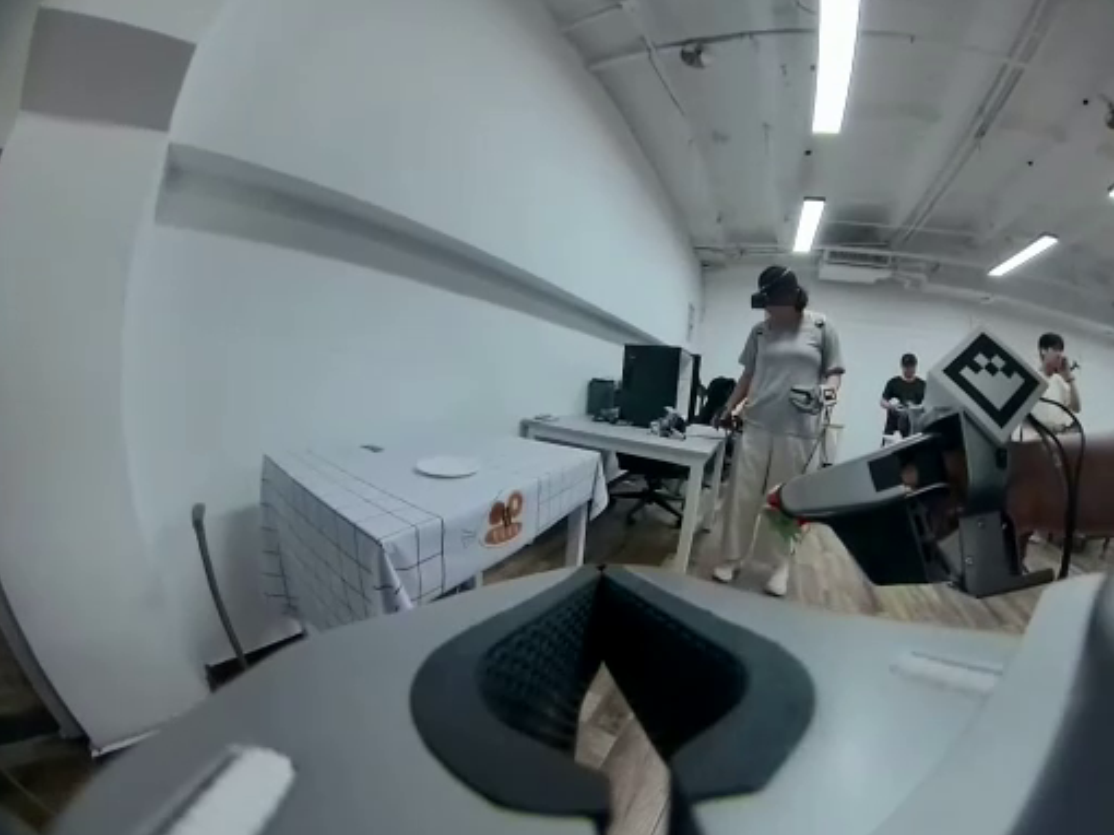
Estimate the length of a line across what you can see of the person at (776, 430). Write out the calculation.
Actual size: about 46.3 cm
Edge pixels: (726, 419), (818, 440)
Apparent size = sqrt((818 - 726)^2 + (440 - 419)^2) = 94 px
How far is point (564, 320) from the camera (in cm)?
195.5
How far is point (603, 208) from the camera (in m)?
1.955
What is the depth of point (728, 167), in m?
2.728
